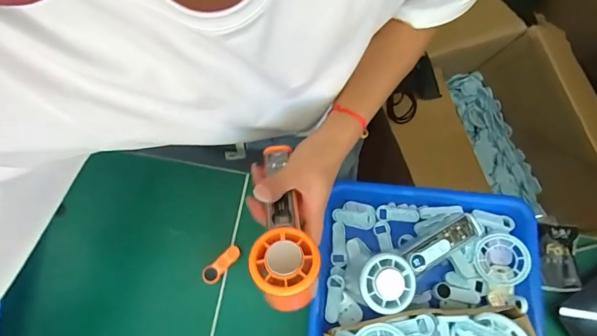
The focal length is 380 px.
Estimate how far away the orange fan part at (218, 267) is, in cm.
44.6
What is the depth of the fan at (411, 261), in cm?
41.3
